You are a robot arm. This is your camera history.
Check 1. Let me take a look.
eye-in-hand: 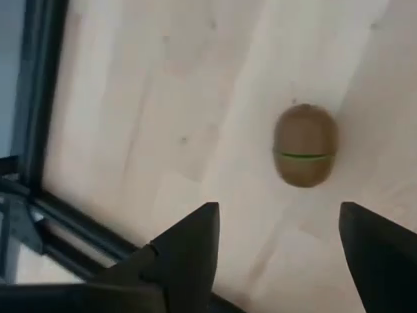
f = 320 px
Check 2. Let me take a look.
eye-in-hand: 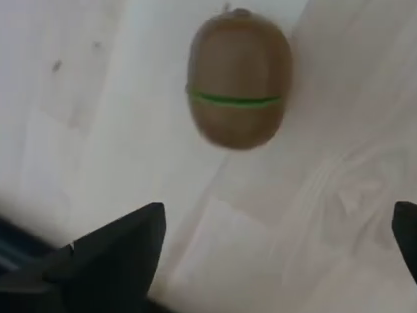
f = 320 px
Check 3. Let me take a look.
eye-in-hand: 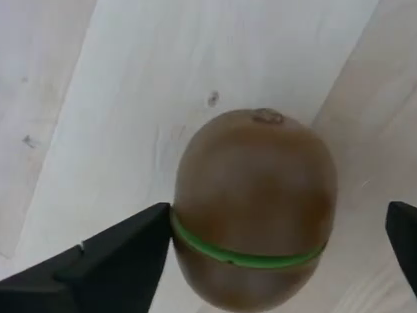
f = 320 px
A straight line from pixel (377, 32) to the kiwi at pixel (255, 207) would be 76 millimetres long.
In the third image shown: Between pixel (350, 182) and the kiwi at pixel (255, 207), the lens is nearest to the kiwi at pixel (255, 207).
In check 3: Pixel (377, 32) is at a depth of 107 millimetres.
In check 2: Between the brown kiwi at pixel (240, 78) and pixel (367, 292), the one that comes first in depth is the brown kiwi at pixel (240, 78).
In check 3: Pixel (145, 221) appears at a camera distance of 92 millimetres.
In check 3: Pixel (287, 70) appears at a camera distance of 117 millimetres.
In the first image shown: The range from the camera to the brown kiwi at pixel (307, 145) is 233 millimetres.
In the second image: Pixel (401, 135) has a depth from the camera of 165 millimetres.
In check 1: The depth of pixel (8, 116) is 1776 millimetres.
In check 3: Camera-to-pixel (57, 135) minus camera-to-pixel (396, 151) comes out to 33 millimetres.
